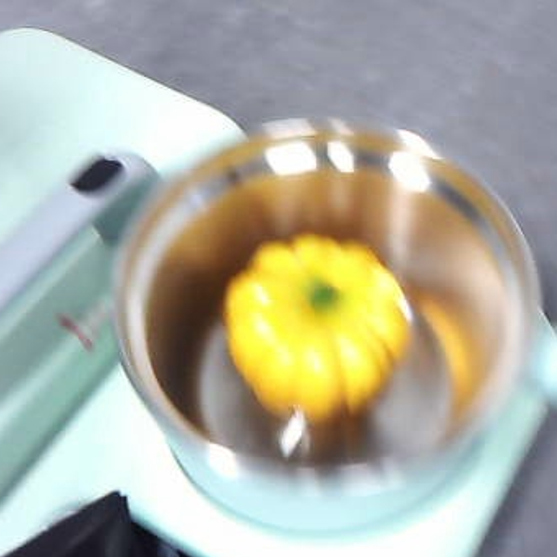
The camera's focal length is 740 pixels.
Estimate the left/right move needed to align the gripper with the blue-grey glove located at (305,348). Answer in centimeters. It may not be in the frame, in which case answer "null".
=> null
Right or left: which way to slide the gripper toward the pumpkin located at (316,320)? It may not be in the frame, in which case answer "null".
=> left
